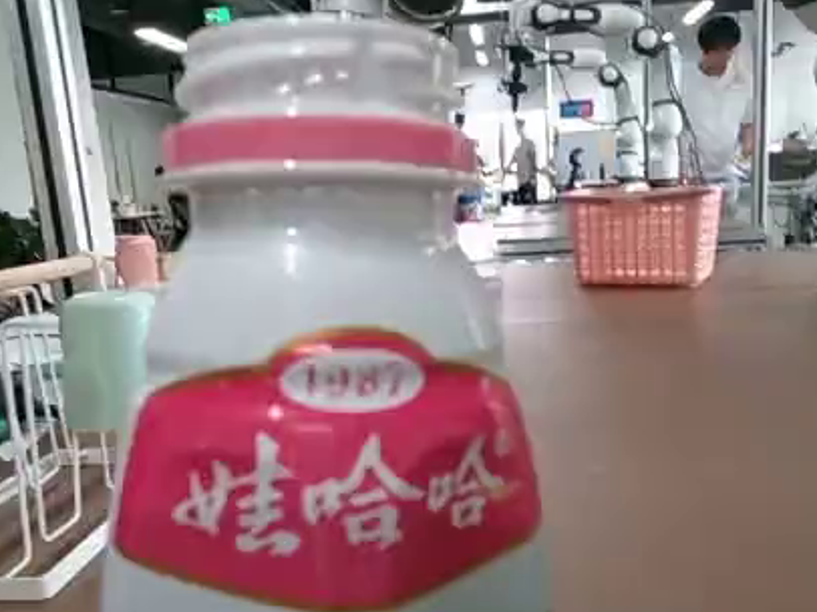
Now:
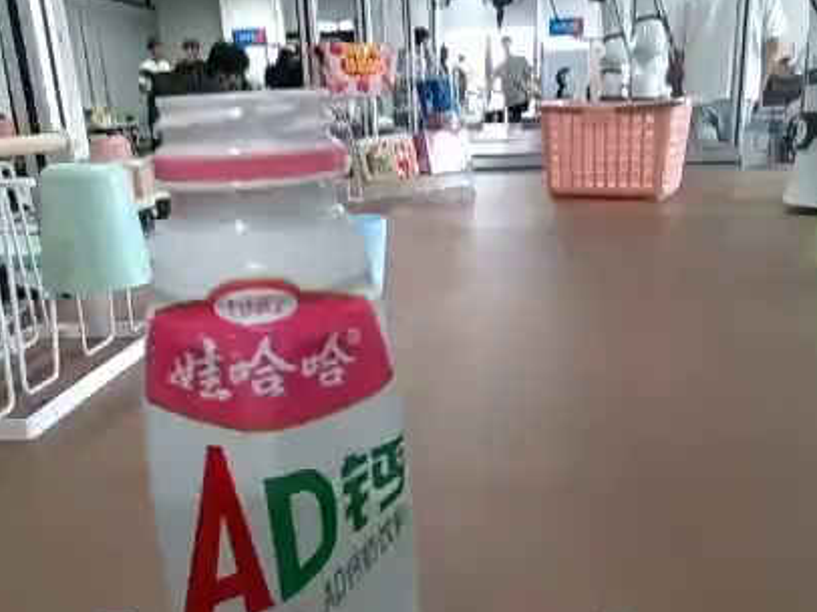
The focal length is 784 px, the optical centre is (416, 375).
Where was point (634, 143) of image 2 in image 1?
[665, 232]
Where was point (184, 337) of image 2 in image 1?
moved
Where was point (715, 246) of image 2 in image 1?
[764, 342]
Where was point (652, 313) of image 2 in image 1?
[713, 425]
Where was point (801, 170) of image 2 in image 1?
out of view
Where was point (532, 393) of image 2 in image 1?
[598, 533]
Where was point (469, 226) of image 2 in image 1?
[502, 322]
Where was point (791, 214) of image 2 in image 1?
out of view
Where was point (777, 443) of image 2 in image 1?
out of view
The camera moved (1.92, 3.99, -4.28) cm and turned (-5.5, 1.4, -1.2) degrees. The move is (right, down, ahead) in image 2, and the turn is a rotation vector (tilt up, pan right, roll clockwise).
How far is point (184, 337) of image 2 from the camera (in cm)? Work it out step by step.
Same point in image 1: it moved, so can't triangulate
Depth ≈ 15.4 cm
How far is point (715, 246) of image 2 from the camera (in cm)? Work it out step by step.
Same point in image 1: (764, 342)
Lens distortion: small
With the camera's turn undone = (764, 342) rotated by (5.5, -1.4, 1.2) degrees = (745, 274)
Shift in x = 745 − 715 = 30 px
Pixels from centre = 745 − 416 = 329 px
Depth = (focal length × move right − pixels from centre × move ahead) / shift = (784 × 1.92 − 329 × (-4.28)) / 30 = (1505.28 − (-1408.12)) / 30 = 2913.4 / 30 = 97.1 cm
